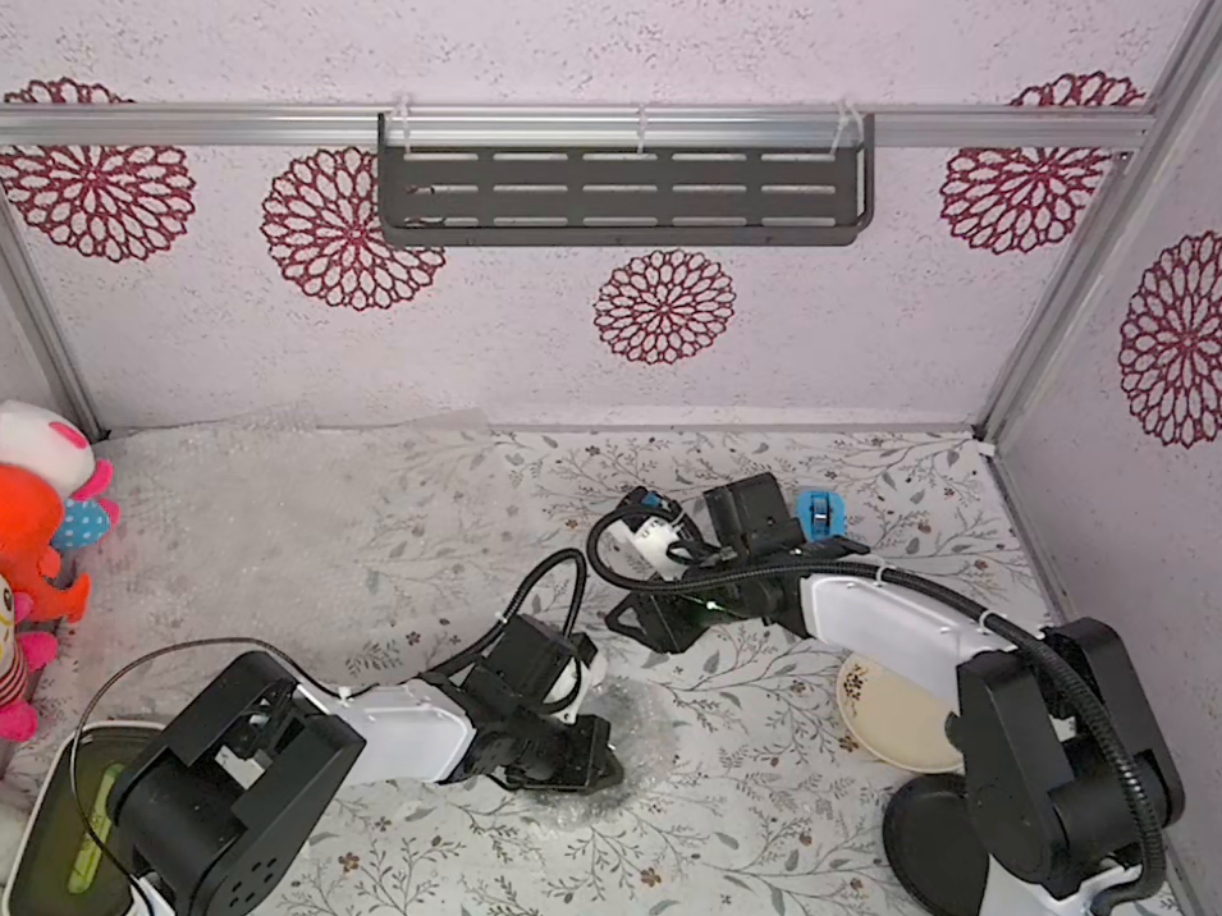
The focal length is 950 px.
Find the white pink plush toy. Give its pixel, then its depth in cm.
(39, 439), 96.1 cm
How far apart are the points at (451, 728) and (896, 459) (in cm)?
80.1
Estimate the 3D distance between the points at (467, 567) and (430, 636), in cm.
10.0
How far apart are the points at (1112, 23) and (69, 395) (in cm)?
120.3
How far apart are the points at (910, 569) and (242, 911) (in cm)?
86.1
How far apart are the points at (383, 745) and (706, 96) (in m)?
0.717
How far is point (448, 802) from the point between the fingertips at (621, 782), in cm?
16.9
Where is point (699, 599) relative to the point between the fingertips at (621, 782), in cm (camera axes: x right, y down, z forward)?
6.0, -18.4, -7.6
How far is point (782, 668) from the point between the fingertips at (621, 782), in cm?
23.0
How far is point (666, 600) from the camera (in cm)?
86.3
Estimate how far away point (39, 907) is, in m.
0.800
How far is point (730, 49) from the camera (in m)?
0.912
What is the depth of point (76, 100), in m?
0.944
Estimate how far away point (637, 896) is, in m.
0.868
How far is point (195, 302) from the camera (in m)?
1.129
